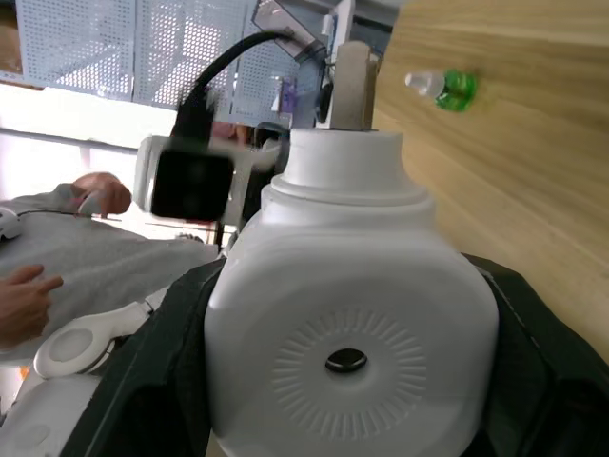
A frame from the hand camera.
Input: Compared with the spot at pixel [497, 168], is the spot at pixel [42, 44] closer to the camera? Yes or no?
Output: no
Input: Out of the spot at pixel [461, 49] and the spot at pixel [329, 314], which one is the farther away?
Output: the spot at pixel [461, 49]
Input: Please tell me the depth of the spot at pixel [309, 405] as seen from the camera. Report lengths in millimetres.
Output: 74 mm
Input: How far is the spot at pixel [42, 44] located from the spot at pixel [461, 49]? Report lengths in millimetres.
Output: 1333 mm
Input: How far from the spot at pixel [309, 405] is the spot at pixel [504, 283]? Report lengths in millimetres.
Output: 46 mm
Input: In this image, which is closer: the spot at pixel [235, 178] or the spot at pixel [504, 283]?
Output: the spot at pixel [504, 283]
